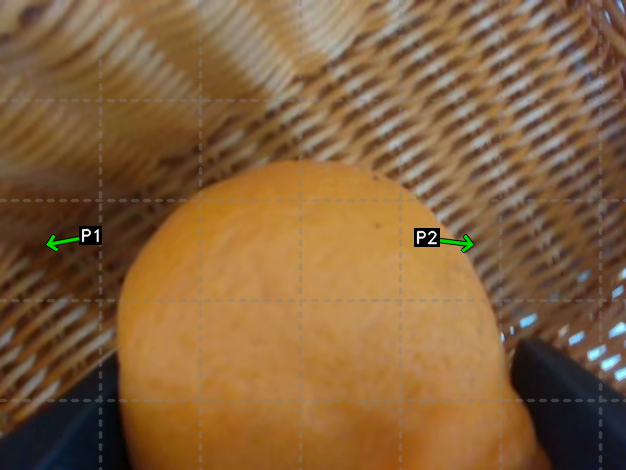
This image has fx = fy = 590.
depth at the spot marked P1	7.0 inches.
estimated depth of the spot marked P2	7.6 inches.
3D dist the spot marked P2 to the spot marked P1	5.1 inches.
